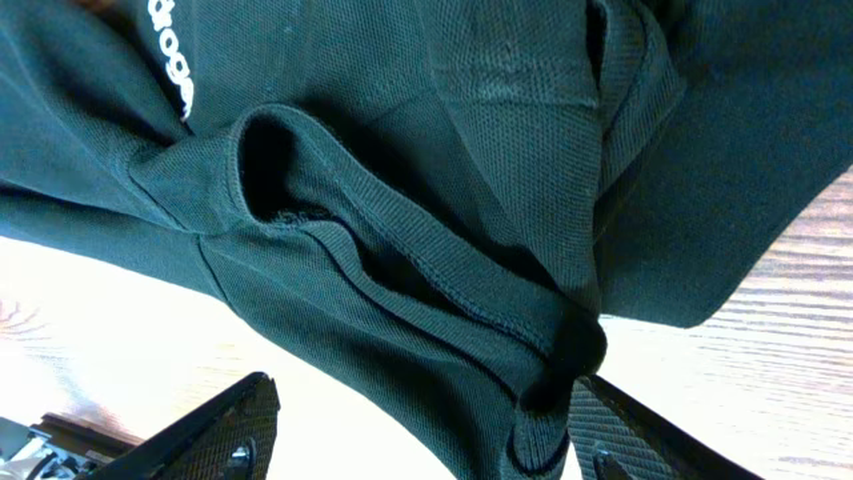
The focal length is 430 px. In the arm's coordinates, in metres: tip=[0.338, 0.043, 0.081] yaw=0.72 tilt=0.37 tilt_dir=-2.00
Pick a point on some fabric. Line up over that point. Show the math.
Fabric: pixel (433, 175)
Spot straight below the gripper: (463, 300)
Offset right in the image ~ -0.017 m
Offset up in the image ~ 0.026 m
Image right, in the arm's axes = (cos(yaw), sin(yaw)) = (cos(0.72), sin(0.72)) = (0.752, 0.659)
Image up, in the arm's axes = (-sin(yaw), cos(yaw)) = (-0.659, 0.752)
Move = offset right * image right + offset up * image up = -0.017 * (0.752, 0.659) + 0.026 * (-0.659, 0.752) = (-0.030, 0.008) m
Target = tip + move = (0.338, 0.043) + (-0.030, 0.008) = (0.308, 0.051) m
Length of the move = sqrt((-0.030)**2 + 0.008**2) = 0.031 m
Lined up to begin with (within 0.02 m)? 0.031 >= 0.02, so no
